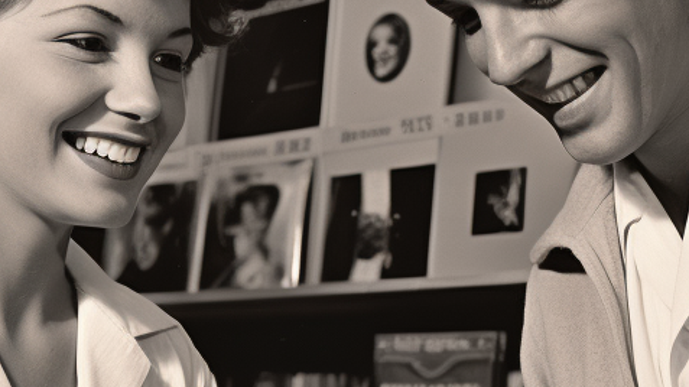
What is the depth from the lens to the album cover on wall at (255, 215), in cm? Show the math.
Opposite edges: (255, 162), (255, 290)
True size across the view ≈ 22.9 cm
Size in the image = 290 − 162 = 128 px
Focal length ≈ 1470 px
Depth = focal length × true size / size in the image = 1470 × 22.9 / 128 = 263.0 cm
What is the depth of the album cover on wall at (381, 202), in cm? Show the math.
Opposite edges: (373, 146), (373, 282)
True size across the view ≈ 23.4 cm
Size in the image = 282 − 146 = 136 px
Depth = focal length × true size / size in the image = 1470 × 23.4 / 136 = 252.9 cm
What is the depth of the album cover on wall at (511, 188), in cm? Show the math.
Opposite edges: (505, 98), (505, 273)
True size across the view ≈ 28.3 cm
Size in the image = 273 − 98 = 175 px
Depth = focal length × true size / size in the image = 1470 × 28.3 / 175 = 237.7 cm
